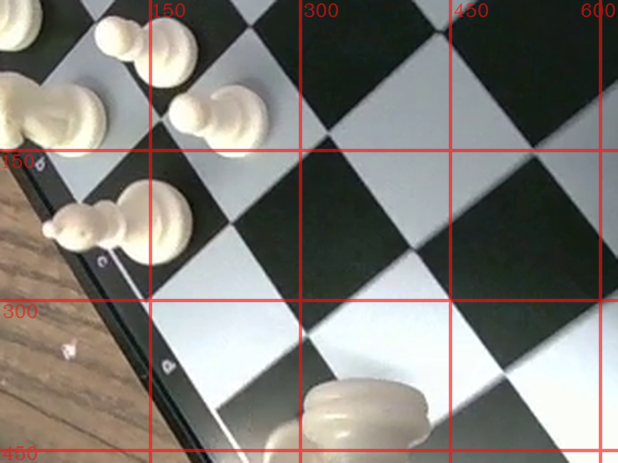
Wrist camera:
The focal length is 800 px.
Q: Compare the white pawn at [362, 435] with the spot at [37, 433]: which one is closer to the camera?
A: the white pawn at [362, 435]
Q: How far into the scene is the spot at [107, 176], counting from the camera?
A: 20.1 cm
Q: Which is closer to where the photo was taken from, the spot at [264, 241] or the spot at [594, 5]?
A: the spot at [594, 5]
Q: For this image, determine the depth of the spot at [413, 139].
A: 16.6 cm
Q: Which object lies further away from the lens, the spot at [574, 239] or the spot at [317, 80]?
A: the spot at [317, 80]
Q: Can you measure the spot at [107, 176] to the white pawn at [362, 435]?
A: 12.8 cm
